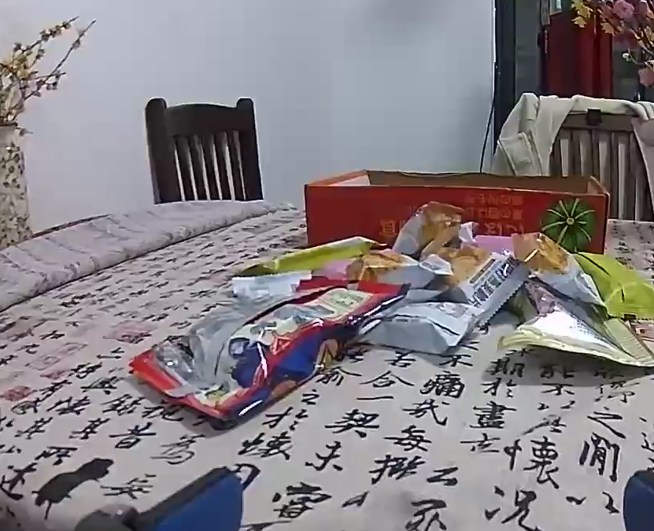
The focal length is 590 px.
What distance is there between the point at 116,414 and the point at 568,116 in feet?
4.57

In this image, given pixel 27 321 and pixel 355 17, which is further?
pixel 355 17

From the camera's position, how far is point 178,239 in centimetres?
73.6

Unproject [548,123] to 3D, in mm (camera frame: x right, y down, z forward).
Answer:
(540, -370, 1368)

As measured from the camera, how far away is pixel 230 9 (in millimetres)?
1427

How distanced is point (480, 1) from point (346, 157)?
0.77m

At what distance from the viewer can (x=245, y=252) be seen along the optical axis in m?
0.65

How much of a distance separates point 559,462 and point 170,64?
1245 mm

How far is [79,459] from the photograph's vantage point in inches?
9.33

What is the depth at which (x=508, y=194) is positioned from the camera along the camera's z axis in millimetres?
553

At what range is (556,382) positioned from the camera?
0.28 metres

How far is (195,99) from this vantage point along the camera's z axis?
133.6cm

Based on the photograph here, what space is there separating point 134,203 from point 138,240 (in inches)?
20.49

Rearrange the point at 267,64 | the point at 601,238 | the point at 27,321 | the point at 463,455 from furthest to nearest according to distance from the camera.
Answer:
the point at 267,64, the point at 601,238, the point at 27,321, the point at 463,455

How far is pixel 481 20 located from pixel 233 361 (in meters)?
2.02

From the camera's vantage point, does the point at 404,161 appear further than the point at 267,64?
Yes

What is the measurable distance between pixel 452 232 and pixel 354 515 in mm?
327

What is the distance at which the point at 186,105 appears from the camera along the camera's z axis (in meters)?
1.28

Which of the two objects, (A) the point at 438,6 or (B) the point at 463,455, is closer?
(B) the point at 463,455

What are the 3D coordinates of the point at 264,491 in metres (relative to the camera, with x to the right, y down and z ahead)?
(-0.026, 0.083, 0.208)

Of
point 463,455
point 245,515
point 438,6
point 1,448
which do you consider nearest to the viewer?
point 245,515

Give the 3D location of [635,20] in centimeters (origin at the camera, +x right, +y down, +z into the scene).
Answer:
(36.7, -32.2, 61.7)

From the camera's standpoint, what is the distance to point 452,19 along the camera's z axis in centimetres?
198.1
